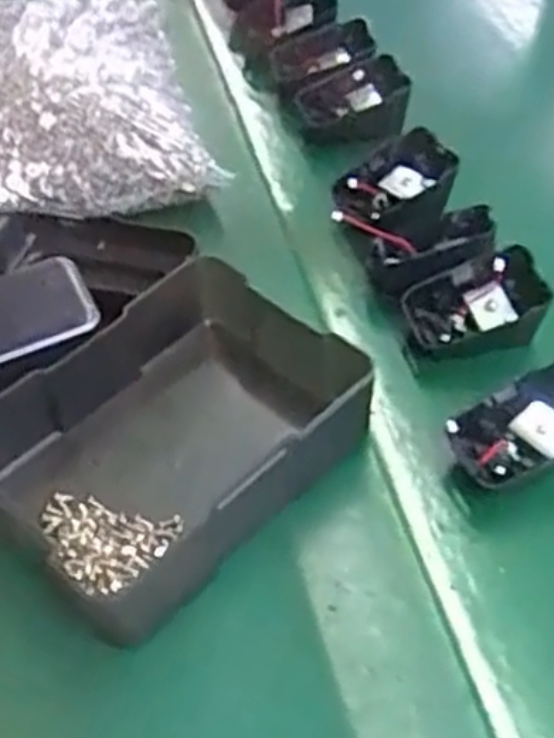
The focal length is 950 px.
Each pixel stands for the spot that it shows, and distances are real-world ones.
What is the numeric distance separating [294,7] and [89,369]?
0.35 m

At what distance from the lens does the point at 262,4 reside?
0.70 metres

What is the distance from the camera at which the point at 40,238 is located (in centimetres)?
52.0

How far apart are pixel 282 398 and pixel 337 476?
69 millimetres

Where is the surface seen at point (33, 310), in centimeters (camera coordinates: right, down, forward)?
(-11.3, -2.7, 43.8)

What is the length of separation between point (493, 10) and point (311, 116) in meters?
0.56

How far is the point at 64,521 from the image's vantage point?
1.354 feet

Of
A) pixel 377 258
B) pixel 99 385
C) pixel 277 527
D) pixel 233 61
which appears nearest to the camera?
pixel 277 527

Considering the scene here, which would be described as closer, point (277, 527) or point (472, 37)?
point (277, 527)

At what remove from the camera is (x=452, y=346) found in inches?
19.15

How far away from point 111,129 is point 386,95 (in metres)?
0.18

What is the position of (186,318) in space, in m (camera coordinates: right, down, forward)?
(-0.046, -0.026, 0.485)

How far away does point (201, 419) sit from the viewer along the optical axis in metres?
0.47

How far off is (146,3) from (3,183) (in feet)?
0.73

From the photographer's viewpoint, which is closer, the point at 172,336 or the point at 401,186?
the point at 172,336

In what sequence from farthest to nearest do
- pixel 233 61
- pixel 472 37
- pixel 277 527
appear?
pixel 472 37 → pixel 233 61 → pixel 277 527

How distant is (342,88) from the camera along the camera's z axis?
2.021 feet

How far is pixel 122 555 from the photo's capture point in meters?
0.40

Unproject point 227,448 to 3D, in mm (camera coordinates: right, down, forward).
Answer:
(-24, 38, 458)

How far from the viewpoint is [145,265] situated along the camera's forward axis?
0.52 meters

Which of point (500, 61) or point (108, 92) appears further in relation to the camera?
point (500, 61)

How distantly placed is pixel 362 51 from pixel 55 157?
228mm

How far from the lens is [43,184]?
1.718 feet
